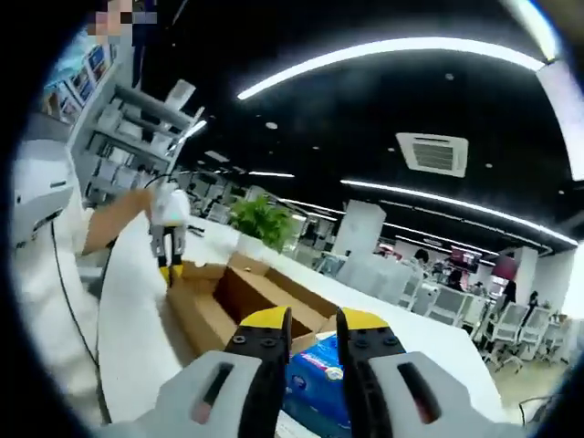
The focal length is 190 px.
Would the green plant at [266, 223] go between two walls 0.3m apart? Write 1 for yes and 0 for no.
1
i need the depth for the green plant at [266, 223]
Around 0.910m.
